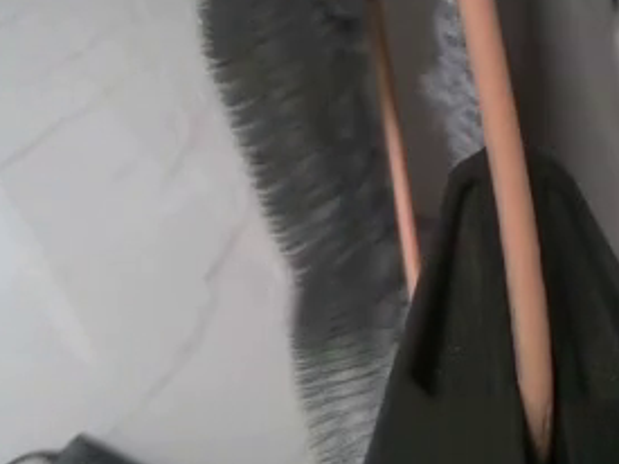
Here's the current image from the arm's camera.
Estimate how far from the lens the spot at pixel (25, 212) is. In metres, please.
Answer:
2.00
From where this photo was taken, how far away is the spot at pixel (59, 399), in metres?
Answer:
1.54
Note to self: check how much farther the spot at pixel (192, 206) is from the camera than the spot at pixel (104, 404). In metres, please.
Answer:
0.35
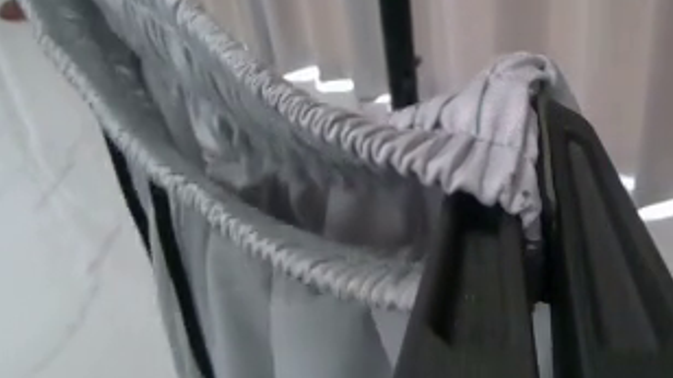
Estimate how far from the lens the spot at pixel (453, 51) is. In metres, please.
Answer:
1.83
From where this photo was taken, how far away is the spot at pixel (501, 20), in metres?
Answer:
1.62
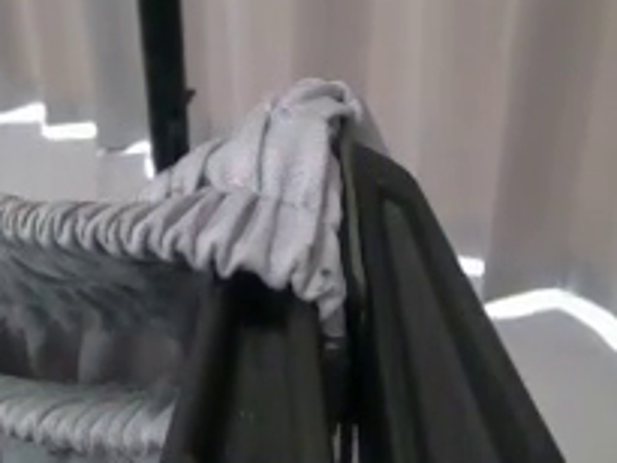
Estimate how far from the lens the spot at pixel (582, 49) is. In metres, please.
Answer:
1.43
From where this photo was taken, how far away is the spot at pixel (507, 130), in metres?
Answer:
1.51
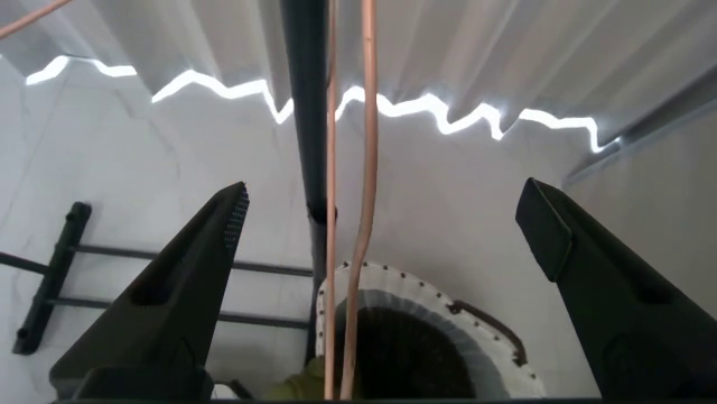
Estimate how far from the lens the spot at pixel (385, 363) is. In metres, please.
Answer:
0.97
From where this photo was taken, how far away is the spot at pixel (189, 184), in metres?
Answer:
1.11
